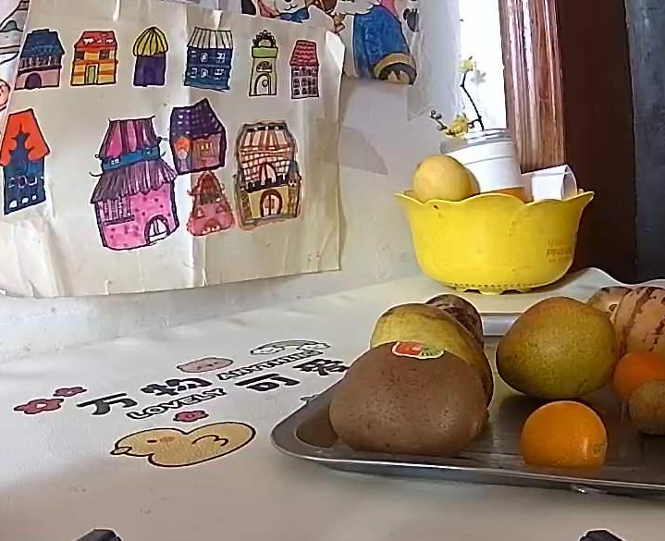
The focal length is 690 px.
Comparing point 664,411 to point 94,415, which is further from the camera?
point 94,415

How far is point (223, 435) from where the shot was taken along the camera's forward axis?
336 mm

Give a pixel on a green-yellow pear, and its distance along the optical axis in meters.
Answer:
[556, 349], 0.339 meters

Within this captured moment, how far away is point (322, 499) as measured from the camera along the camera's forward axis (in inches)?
10.16

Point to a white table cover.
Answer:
(177,529)

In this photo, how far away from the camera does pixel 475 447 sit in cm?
30.3

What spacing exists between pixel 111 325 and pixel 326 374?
0.732 feet

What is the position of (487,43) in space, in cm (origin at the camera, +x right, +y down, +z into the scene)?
(19.1, -29.0, 82.3)

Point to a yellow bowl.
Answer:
(491, 247)

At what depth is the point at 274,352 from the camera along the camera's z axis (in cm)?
50.2

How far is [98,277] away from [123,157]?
0.341ft

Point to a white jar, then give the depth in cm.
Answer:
(491, 159), 68.2 cm

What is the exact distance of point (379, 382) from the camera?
279mm

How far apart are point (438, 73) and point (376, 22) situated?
0.374 feet

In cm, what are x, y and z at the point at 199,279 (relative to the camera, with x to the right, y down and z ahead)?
(-11.8, 0.7, 60.8)

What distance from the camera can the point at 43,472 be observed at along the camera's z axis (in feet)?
0.959

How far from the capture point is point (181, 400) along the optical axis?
398mm

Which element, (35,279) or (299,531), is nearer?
(299,531)

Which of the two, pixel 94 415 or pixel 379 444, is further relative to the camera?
pixel 94 415

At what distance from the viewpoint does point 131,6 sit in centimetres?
54.7

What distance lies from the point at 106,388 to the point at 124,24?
0.311 meters
